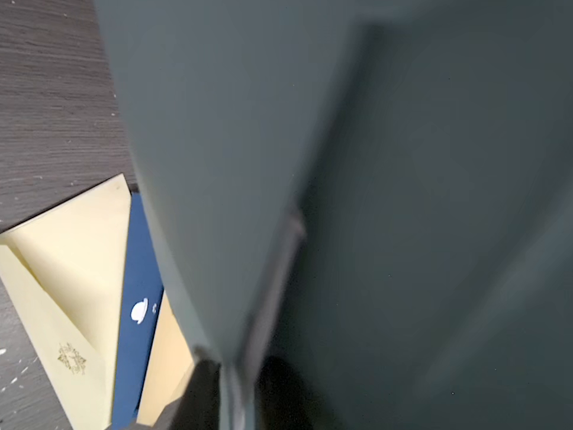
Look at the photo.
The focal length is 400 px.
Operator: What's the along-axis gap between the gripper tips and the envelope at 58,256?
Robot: ~7.1 in
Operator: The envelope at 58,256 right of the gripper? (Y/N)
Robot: N
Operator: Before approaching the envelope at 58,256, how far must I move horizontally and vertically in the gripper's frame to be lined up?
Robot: left: 5.3 in / down: 4.6 in
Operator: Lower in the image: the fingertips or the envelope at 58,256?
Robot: the fingertips
